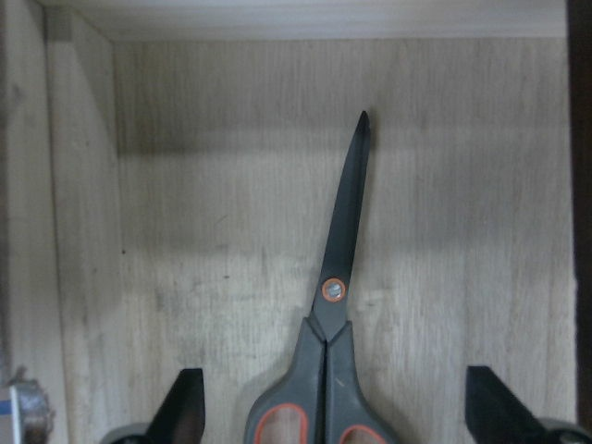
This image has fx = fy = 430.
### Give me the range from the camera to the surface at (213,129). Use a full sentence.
The surface at (213,129) sits 19.5 centimetres from the camera.

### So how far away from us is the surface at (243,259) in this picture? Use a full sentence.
The distance between the lens and the surface at (243,259) is 19.9 centimetres.

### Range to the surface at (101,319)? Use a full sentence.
The distance from the camera to the surface at (101,319) comes out to 17.7 centimetres.

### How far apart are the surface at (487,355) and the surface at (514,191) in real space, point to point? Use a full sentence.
distance from the surface at (487,355) to the surface at (514,191) is roughly 7.9 centimetres

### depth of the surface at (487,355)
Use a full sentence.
The depth of the surface at (487,355) is 20.4 centimetres.

